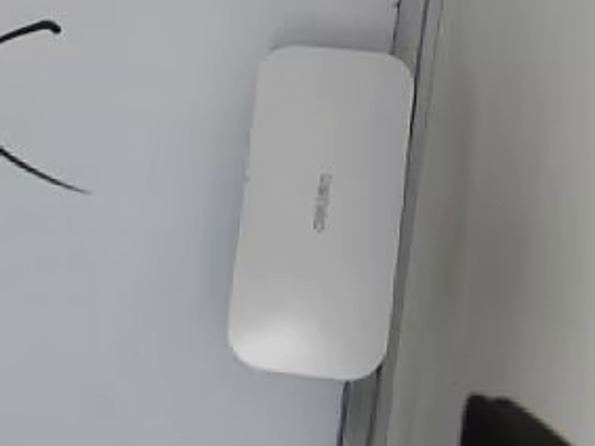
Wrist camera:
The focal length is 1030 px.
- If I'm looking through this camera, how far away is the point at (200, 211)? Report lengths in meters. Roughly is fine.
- The camera is 0.43 m from the point at (200, 211).
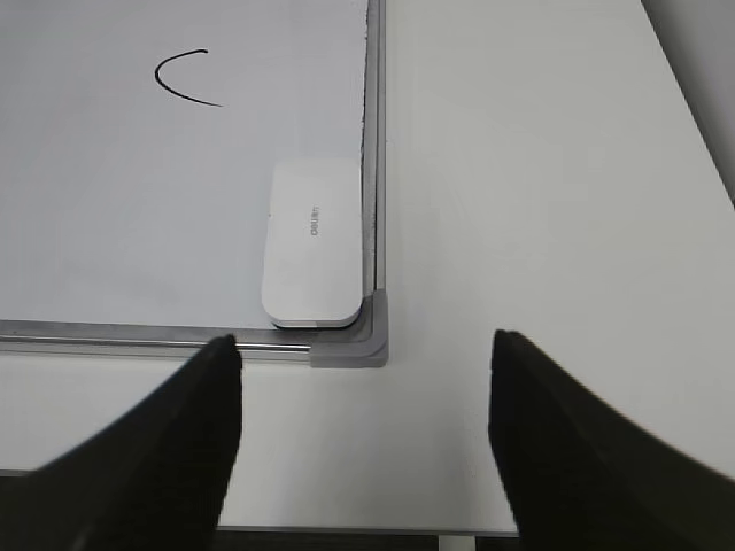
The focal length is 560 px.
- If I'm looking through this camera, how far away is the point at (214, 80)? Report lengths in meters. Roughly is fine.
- The camera is 0.48 m from the point at (214, 80).
